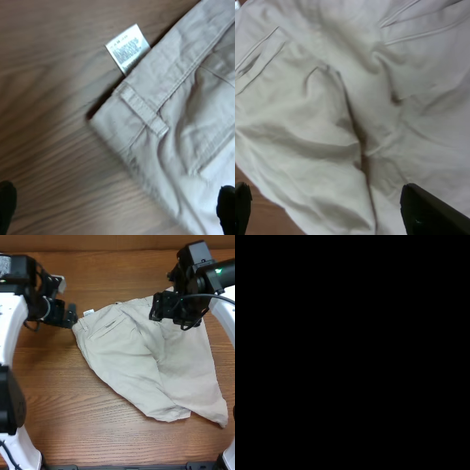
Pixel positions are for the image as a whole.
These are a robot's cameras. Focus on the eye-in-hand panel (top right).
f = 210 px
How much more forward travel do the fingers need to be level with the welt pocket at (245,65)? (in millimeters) approximately 259 millimeters
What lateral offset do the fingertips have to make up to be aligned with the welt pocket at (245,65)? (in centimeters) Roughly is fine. left by 13 centimeters
